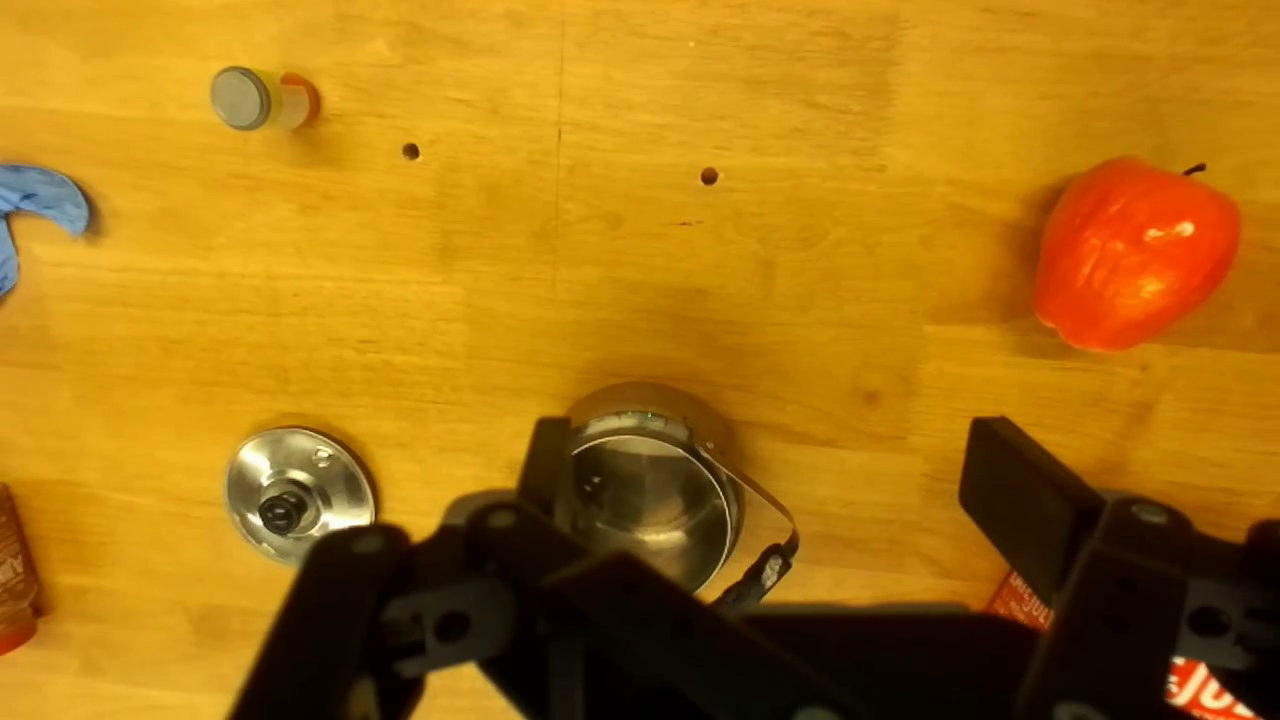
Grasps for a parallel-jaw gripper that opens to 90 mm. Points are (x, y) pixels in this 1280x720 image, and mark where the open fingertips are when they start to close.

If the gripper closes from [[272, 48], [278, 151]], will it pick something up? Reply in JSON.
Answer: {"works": true}

